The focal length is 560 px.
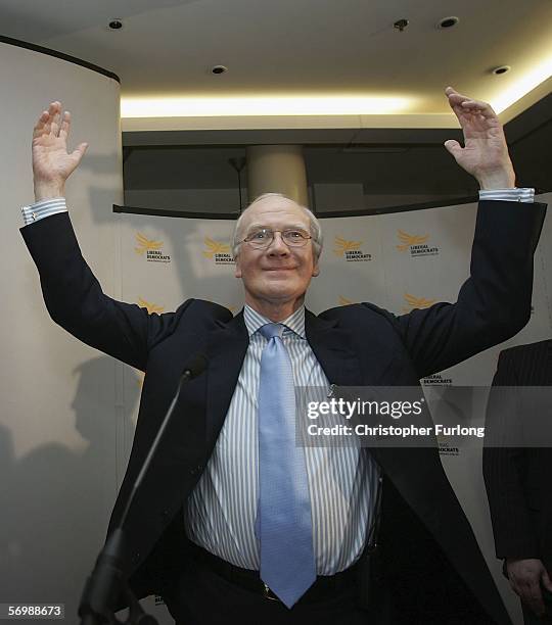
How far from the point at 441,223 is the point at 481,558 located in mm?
1783

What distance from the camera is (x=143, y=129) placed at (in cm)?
325

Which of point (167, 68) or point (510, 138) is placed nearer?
point (167, 68)

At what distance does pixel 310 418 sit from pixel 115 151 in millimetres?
1962

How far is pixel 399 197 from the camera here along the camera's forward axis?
4.79m

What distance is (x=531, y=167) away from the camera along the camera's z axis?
14.6 ft

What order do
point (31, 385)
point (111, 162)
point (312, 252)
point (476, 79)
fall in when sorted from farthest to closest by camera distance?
1. point (476, 79)
2. point (111, 162)
3. point (31, 385)
4. point (312, 252)

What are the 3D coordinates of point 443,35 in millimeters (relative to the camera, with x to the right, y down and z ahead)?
(818, -1358, 2727)

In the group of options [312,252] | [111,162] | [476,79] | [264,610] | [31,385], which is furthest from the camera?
[476,79]

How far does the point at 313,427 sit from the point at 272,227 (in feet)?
1.61

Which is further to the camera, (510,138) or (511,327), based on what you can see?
(510,138)

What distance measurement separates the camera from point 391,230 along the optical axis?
265 cm

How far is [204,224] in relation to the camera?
2.58 metres

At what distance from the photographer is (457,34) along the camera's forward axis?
8.96 feet

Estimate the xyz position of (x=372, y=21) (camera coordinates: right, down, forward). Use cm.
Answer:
(45, -135, 259)

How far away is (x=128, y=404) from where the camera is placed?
2348 mm

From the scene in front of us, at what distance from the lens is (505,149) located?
1.17 metres

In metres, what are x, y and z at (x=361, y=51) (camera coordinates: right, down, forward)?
(0.43, -1.33, 2.83)

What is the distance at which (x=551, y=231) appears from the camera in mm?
2553

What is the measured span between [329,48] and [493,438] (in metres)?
2.03

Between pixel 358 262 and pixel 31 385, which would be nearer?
pixel 31 385

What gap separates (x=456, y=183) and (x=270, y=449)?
4.21 meters

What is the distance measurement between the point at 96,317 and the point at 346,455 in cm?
61
